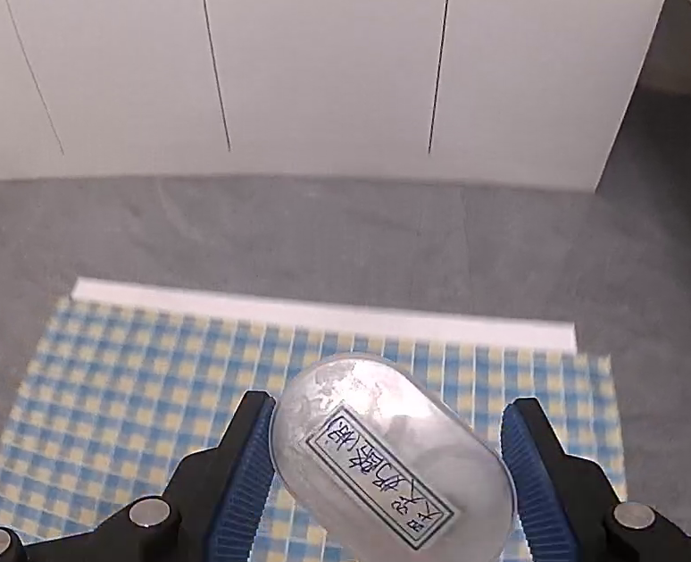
Would the point at (x=449, y=72) be more than 63 inches from the camera in this shot? Return JSON. Answer: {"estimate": false}
Is the point at (x=171, y=411) at a shallower depth than the point at (x=264, y=280)? Return JSON. Answer: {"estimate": true}
So is the point at (x=200, y=20) further from the camera than 20 inches, would you say? Return JSON. Answer: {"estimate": true}
Depth of the point at (x=530, y=291) from the viewer in inches? Return JSON. Answer: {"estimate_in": 45.6}
What's the z-distance of the point at (x=392, y=75) from the camera in inches? Return JSON. Answer: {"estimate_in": 43.4}
What is the depth value of the point at (x=578, y=34) in inches? Return JSON. Answer: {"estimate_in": 38.5}
